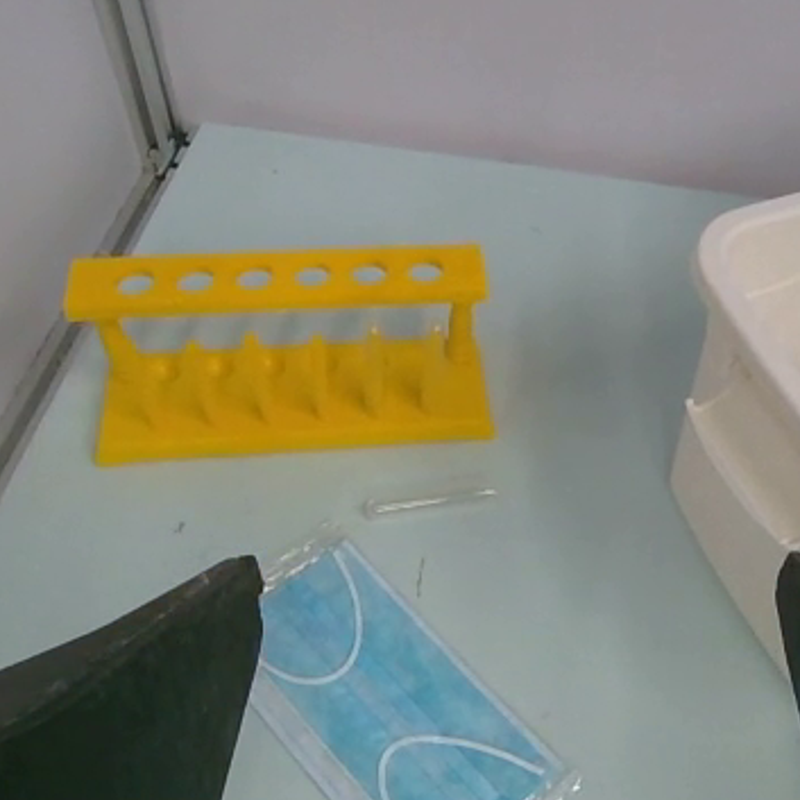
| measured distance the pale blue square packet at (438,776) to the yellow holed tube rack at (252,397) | 25.4 cm |
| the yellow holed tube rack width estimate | 11.6 cm |
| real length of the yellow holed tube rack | 21.6 cm |
